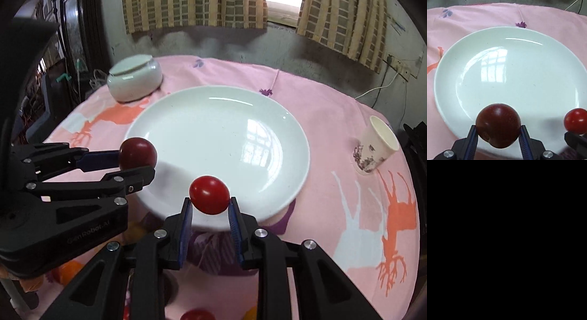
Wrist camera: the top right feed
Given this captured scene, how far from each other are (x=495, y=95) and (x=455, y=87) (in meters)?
0.064

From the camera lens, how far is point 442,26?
303mm

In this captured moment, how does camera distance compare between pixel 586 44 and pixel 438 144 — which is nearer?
pixel 438 144

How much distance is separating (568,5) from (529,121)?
1.043 metres

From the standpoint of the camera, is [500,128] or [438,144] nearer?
[500,128]

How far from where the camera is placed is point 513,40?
0.911 ft

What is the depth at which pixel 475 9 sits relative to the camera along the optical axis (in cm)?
37.1

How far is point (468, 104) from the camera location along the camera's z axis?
0.188 m

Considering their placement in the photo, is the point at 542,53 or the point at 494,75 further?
the point at 542,53

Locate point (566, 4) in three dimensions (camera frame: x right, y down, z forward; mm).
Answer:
(463, -589, 863)

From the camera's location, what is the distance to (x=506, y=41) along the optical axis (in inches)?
10.82

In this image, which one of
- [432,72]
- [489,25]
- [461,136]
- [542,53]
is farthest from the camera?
[489,25]

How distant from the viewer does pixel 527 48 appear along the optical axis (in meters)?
0.273

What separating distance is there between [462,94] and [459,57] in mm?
73

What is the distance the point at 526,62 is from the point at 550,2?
860 mm

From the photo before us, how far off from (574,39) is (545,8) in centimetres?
18.4

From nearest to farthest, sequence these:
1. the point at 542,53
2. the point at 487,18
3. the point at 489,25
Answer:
the point at 542,53, the point at 489,25, the point at 487,18

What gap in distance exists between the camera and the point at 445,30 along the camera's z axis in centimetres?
29.5

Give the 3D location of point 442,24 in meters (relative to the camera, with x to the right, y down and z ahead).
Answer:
(-0.166, -0.150, 0.308)

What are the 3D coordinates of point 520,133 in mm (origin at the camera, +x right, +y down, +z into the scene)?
(12, 46, 111)

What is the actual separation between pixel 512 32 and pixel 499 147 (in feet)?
0.776

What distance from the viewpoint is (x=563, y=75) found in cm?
24.2

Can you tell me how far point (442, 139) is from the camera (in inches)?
6.01
